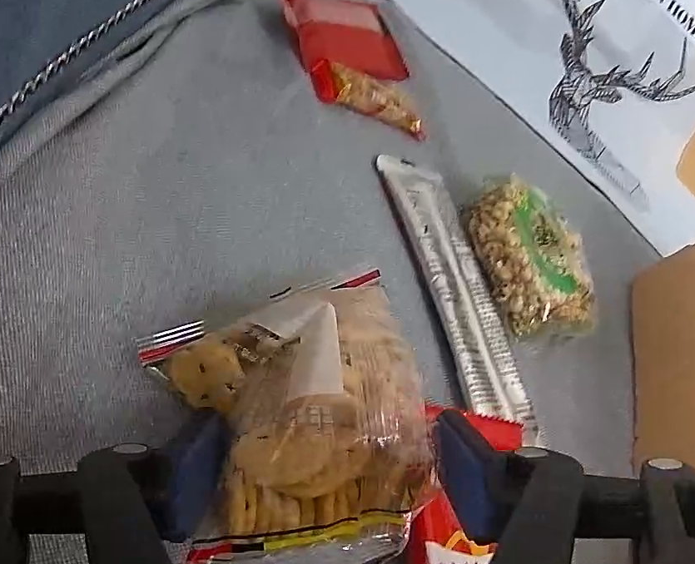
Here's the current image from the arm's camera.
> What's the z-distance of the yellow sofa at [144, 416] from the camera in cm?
not found
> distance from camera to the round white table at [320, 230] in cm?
not in view
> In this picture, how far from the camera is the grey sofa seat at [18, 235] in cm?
17.2
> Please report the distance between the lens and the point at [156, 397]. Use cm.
17.5
